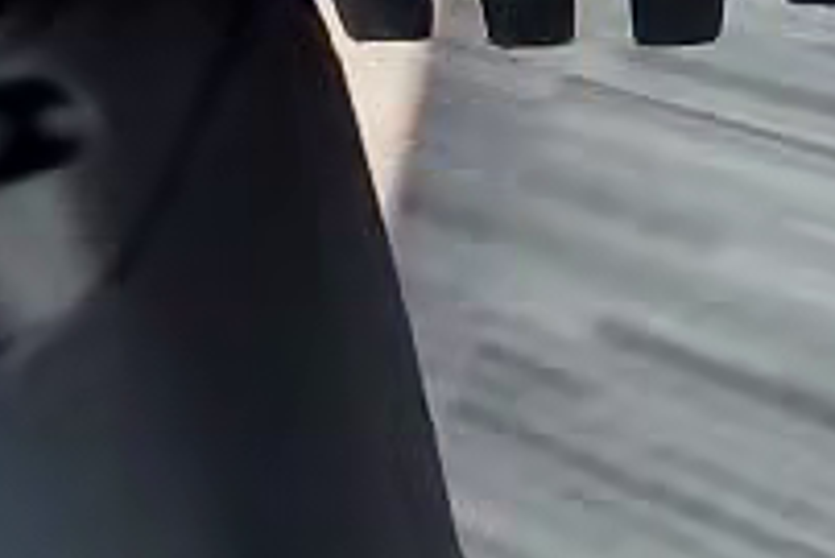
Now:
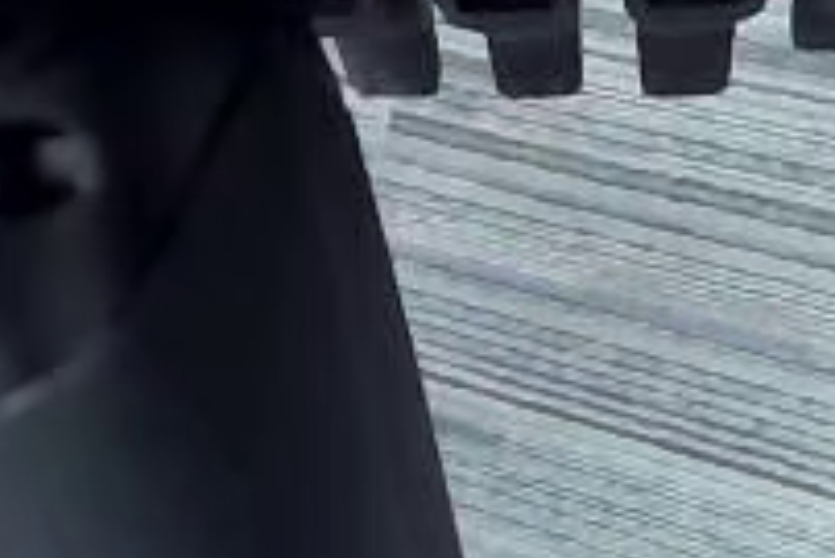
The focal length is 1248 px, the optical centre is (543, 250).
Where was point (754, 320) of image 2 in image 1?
out of view
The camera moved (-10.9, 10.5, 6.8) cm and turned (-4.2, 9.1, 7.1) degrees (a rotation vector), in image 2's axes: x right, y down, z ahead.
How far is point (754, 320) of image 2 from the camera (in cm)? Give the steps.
In image 1: out of view, so can't triangulate
Depth by eye ≈ 63.1 cm
